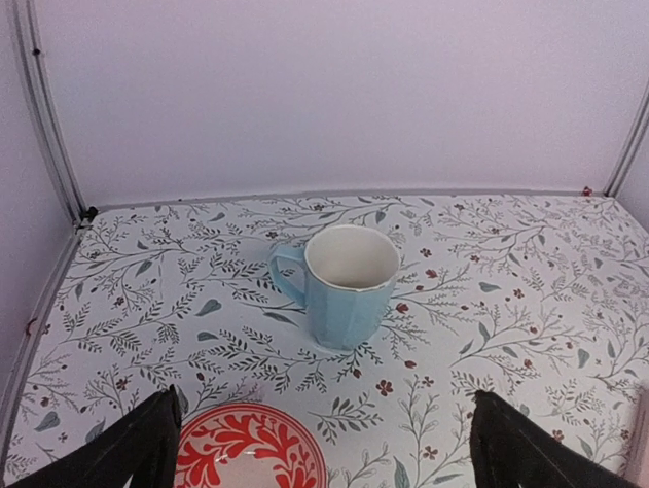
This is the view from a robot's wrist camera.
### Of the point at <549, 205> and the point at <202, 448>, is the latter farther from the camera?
nope

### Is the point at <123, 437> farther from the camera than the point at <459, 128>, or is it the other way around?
the point at <459, 128>

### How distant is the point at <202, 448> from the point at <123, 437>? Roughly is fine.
21 centimetres

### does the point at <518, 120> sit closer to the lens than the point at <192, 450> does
nope

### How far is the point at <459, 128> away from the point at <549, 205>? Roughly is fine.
25 centimetres

